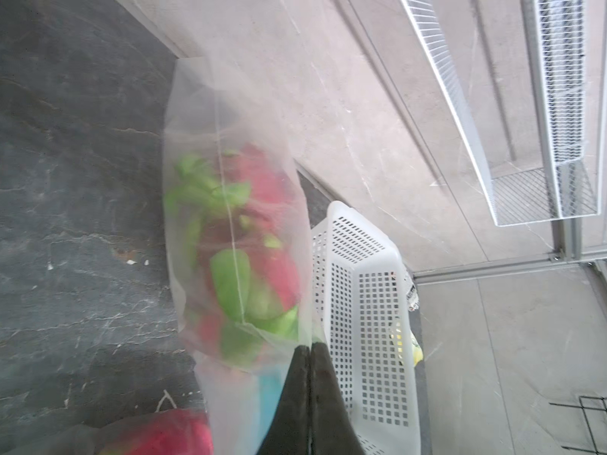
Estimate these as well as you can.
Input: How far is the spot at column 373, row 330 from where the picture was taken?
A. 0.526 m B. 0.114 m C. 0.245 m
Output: A.
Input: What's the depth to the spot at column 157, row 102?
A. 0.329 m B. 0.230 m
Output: A.
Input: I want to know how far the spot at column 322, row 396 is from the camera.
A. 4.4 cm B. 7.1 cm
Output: B.
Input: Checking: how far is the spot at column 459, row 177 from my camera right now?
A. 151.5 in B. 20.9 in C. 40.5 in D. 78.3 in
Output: B.
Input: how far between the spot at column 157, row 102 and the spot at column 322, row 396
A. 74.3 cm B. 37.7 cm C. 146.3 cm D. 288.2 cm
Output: B.
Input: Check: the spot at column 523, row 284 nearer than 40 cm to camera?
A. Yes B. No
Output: B.
